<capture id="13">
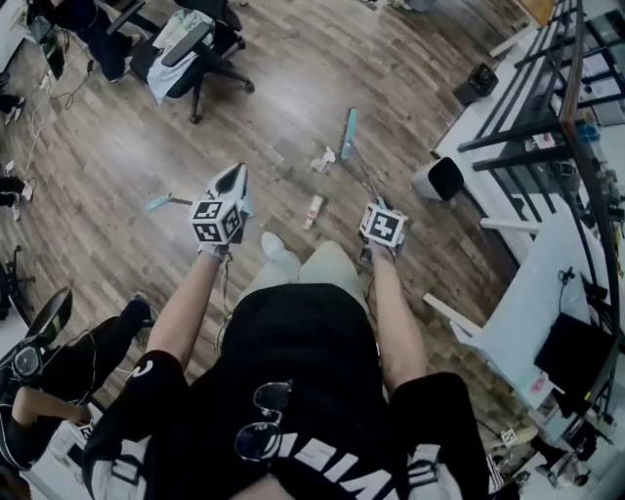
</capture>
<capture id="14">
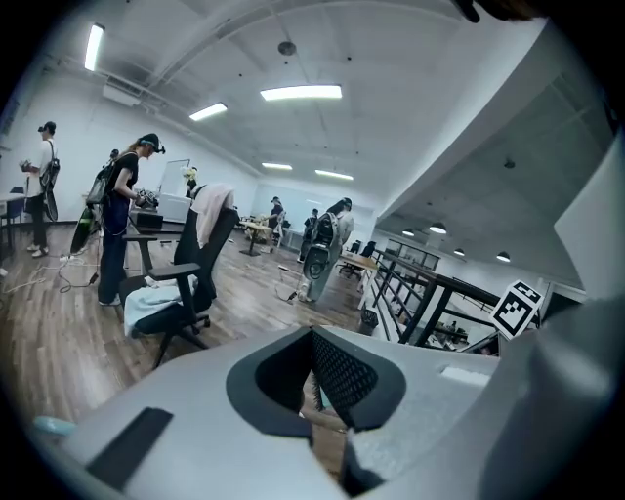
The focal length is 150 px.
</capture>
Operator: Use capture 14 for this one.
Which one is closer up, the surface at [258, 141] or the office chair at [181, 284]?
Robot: The office chair at [181, 284]
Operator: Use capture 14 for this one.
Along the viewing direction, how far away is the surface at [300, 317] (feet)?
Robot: Approx. 5.5 feet
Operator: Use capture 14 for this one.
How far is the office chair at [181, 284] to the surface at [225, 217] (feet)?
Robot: Approx. 1.5 feet
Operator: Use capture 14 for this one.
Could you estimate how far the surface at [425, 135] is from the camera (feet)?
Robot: Approx. 7.0 feet
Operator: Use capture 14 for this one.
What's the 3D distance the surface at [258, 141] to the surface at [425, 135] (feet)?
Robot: Approx. 17.5 feet
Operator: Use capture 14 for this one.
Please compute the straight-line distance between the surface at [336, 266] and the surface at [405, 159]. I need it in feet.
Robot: Approx. 12.7 feet
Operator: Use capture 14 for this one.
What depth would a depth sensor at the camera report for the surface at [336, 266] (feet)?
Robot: Approx. 15.7 feet
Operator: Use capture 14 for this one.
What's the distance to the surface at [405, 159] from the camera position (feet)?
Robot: Approx. 10.9 feet
